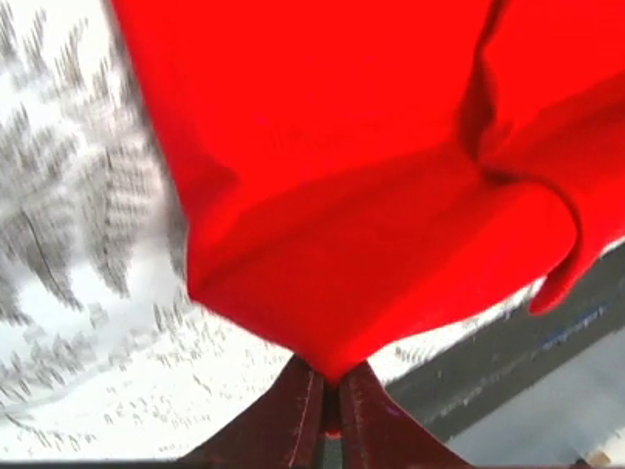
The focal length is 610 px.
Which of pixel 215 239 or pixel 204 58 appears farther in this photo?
pixel 215 239

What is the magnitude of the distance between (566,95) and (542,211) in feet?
0.197

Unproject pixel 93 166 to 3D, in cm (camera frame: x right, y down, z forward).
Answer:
(-5.0, -1.5, 14.3)

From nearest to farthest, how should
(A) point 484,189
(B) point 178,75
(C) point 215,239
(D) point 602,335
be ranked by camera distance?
(B) point 178,75 → (C) point 215,239 → (A) point 484,189 → (D) point 602,335

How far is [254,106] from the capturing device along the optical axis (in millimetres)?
152

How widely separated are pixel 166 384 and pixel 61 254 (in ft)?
0.230

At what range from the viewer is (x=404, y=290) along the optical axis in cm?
14.5

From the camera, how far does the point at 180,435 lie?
22.6 centimetres

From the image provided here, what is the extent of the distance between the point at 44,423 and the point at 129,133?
0.320 ft

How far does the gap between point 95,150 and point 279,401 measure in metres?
0.075

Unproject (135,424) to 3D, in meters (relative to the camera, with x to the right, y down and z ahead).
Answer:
(-0.061, 0.066, 0.207)

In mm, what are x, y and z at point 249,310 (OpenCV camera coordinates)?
(-15, 19, 151)

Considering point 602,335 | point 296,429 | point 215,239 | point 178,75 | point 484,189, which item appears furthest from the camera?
point 602,335

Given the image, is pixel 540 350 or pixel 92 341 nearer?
pixel 92 341

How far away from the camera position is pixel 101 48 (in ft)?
0.422

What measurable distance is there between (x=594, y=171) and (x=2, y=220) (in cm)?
16.5

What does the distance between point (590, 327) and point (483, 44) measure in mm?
322

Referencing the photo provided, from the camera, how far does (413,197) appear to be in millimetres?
188

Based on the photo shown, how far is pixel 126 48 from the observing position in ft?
0.430

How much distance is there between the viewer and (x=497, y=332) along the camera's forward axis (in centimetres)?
34.2

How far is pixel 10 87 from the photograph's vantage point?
0.123 meters

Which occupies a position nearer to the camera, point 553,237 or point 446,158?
point 553,237

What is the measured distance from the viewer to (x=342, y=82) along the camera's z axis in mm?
163
